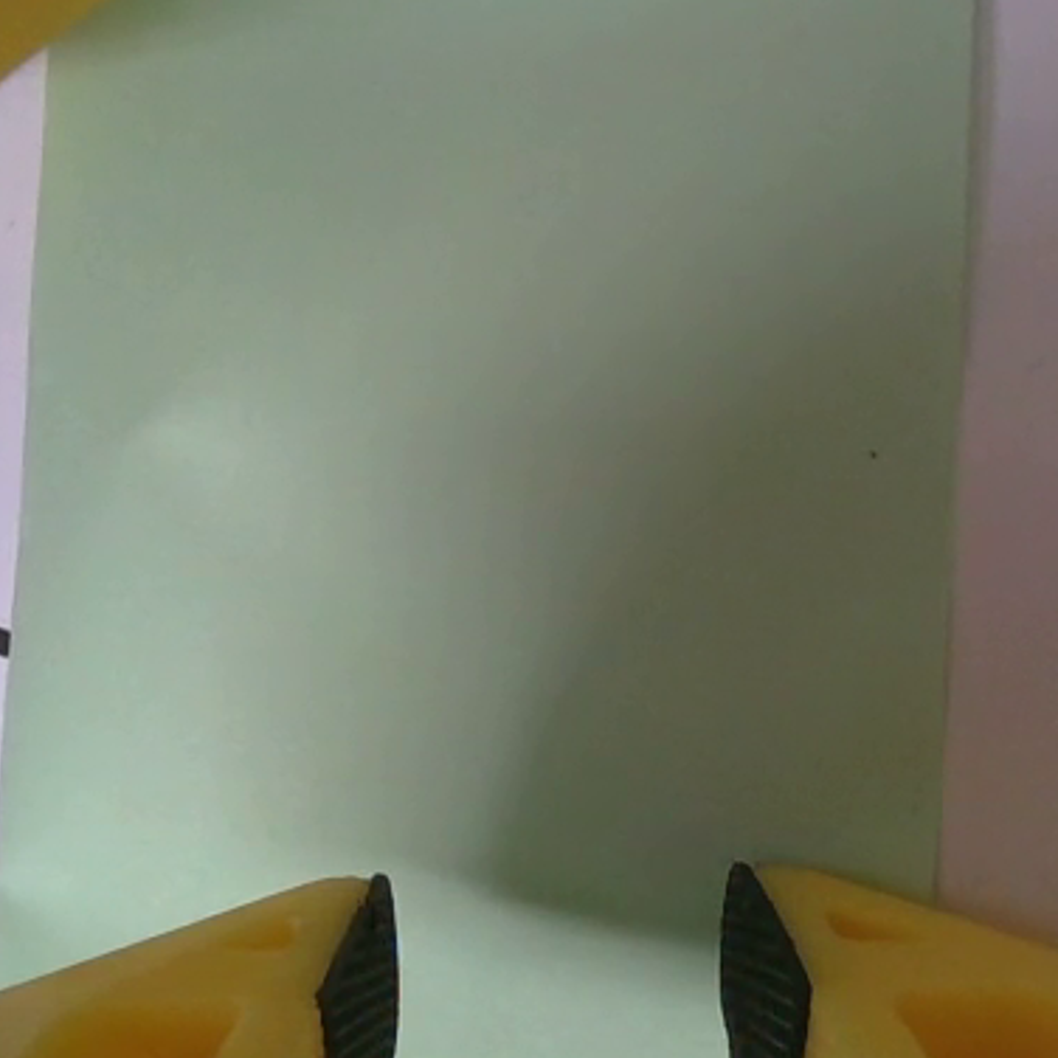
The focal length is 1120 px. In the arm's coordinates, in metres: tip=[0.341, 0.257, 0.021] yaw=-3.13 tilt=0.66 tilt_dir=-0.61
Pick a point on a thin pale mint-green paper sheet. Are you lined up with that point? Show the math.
Thin pale mint-green paper sheet: at (496, 327)
Where the gripper would land, going straight down: (615, 888)
Error right in the picture: about -0.009 m
Error up in the picture: about 0.051 m
Picture right, in the arm's axes = (cos(yaw), sin(yaw)) = (cos(-3.13), sin(-3.13)) = (-1.000, -0.012)
Picture up, in the arm's axes = (-sin(yaw), cos(yaw)) = (0.012, -1.000)
Move = error right * picture right + error up * picture up = -0.009 * (-1.000, -0.012) + 0.051 * (0.012, -1.000) = (0.010, -0.051) m
New position = tip + move = (0.341, 0.257) + (0.010, -0.051) = (0.351, 0.206) m
Length of the move = sqrt(0.010^2 + (-0.051)^2) = 0.052 m
Lined up (within 0.02 m)? 0.052 >= 0.02, so no
